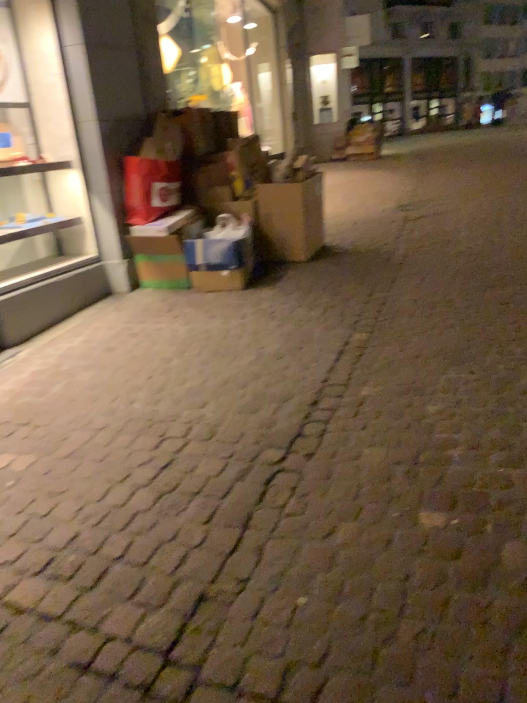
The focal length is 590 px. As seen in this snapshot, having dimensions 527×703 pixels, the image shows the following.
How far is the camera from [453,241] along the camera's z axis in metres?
4.57

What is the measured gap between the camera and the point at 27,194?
4.11 metres

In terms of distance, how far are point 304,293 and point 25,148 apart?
2.33m

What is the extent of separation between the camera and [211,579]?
175 cm

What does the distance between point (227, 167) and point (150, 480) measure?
3138 mm

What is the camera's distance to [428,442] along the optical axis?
2186 mm

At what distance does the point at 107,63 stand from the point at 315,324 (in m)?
2.57

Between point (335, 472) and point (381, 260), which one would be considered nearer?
point (335, 472)

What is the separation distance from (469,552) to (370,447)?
64 cm

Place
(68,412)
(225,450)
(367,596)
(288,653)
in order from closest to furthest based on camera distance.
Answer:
1. (288,653)
2. (367,596)
3. (225,450)
4. (68,412)

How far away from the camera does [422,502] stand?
1882mm

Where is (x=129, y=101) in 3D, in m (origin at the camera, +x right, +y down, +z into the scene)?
(-1.06, -1.93, 4.66)

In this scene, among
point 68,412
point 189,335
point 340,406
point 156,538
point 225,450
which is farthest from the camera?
point 189,335

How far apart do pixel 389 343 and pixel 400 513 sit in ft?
4.49

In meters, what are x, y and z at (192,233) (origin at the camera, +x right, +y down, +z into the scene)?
(-0.52, -0.82, 4.36)

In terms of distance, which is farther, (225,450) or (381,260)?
(381,260)

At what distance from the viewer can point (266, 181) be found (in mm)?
4746

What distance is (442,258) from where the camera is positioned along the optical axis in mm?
4289

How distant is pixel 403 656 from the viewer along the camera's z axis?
139cm

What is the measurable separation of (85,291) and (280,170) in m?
1.85

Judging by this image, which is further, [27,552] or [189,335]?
[189,335]

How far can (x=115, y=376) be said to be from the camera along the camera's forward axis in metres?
3.10

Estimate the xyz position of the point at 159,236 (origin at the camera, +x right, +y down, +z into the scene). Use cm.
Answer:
(-75, -78, 427)
